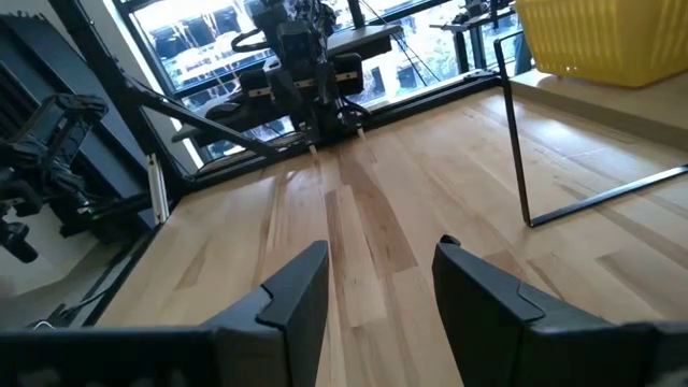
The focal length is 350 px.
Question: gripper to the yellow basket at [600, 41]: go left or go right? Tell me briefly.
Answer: Right!

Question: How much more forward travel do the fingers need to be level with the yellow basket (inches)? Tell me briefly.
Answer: It's 5.4 in.

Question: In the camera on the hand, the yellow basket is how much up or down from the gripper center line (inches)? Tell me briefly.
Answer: Shift 2.7 in up to line up.

